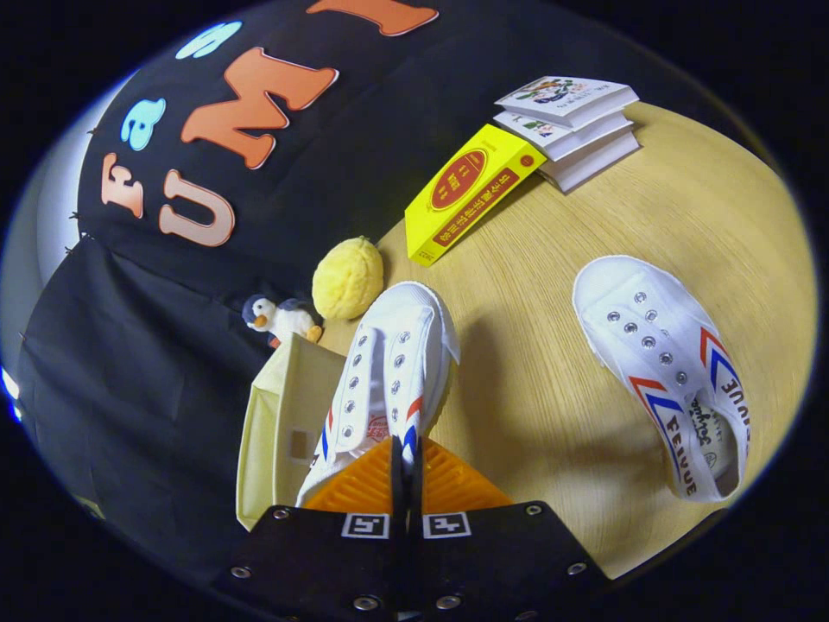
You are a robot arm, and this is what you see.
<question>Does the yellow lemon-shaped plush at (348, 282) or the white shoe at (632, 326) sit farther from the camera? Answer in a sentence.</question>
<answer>The yellow lemon-shaped plush lies farther out.</answer>
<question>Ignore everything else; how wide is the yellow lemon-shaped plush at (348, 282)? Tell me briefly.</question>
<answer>12.9 cm or so.</answer>
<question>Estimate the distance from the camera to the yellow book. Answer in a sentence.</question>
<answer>Its depth is about 31.1 cm.</answer>
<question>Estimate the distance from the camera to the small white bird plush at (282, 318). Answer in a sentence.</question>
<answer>The small white bird plush at (282, 318) sits about 68.5 cm away.</answer>
